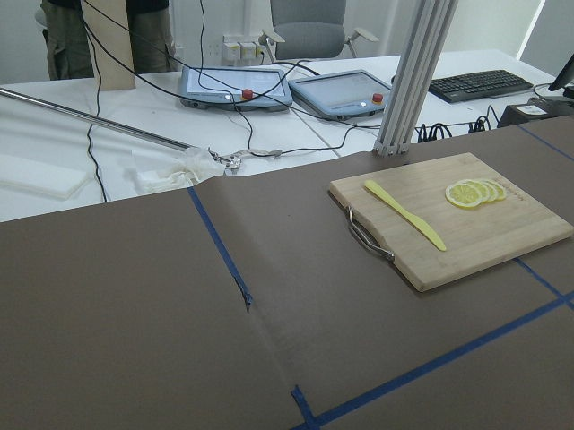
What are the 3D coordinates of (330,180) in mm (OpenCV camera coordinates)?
(74, -63, 716)

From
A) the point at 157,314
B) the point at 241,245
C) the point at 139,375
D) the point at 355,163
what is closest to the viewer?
the point at 139,375

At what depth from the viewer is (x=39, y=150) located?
86.1 cm

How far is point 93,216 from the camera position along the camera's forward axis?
58.3cm

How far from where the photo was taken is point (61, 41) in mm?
1290

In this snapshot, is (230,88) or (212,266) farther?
(230,88)

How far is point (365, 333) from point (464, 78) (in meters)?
1.248

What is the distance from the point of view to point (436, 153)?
829 mm

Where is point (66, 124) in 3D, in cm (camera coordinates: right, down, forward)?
(-50.2, -21.3, 94.9)

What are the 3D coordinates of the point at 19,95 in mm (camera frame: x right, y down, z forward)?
(-575, -262, 891)

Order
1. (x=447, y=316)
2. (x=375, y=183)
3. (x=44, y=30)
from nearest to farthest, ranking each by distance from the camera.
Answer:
(x=447, y=316), (x=375, y=183), (x=44, y=30)

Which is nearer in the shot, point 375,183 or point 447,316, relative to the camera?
point 447,316

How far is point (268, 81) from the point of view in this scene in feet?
3.875

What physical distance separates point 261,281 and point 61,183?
49.6cm

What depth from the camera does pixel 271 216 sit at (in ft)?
2.064

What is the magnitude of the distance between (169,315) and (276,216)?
0.740 ft

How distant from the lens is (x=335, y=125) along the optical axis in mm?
1097

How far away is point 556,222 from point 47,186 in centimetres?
89.1

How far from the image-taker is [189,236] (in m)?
0.574

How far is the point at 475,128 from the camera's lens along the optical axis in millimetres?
1124

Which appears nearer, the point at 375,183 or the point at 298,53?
the point at 375,183

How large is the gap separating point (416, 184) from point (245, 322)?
39.3 cm

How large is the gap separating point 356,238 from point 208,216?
220mm
